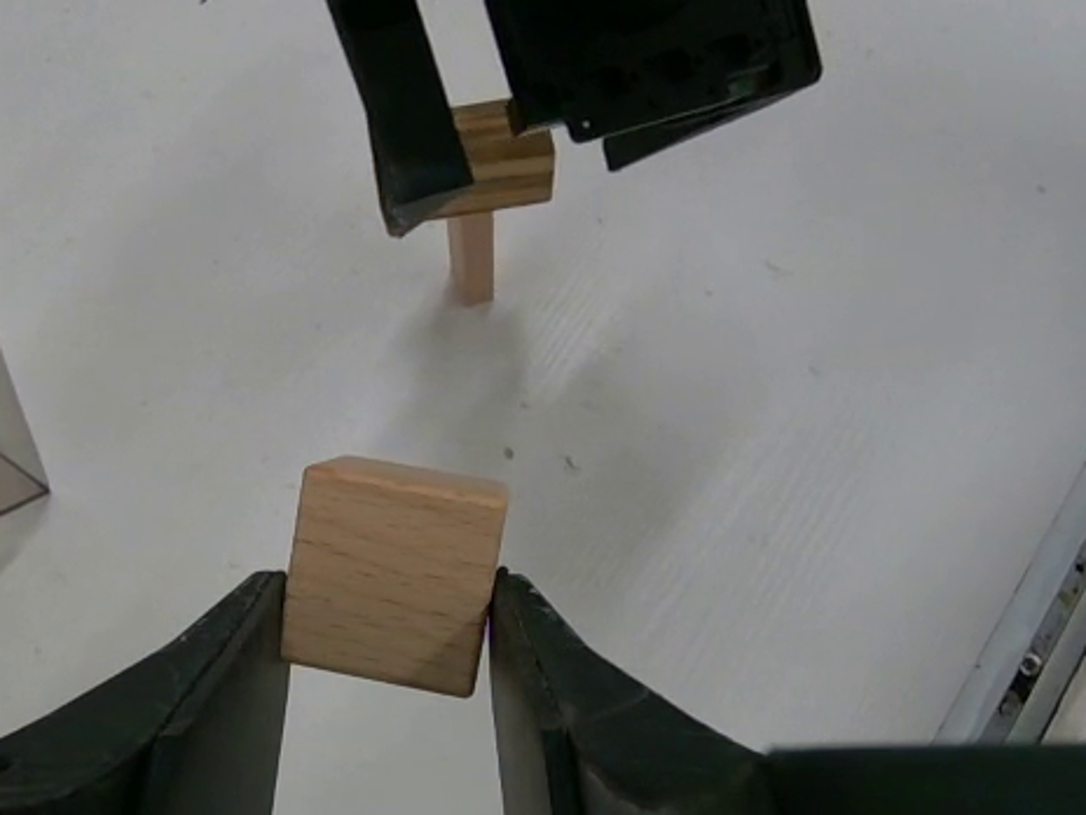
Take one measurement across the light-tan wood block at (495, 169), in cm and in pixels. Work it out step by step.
Real span ≈ 4.0 cm
Endpoints: (495, 101), (495, 209)
Apparent span = 209 - 101 = 108 px
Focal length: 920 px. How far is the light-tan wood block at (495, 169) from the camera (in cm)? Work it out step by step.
Depth = focal length * real span / apparent span = 920 * 4.0 / 108 = 34.1 cm
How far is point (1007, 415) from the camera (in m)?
0.40
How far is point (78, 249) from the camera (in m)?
0.47
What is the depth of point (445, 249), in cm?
45.0
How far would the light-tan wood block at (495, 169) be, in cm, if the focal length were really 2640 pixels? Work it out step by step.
Depth = focal length * real span / apparent span = 2640 * 4.0 / 108 = 97.8 cm
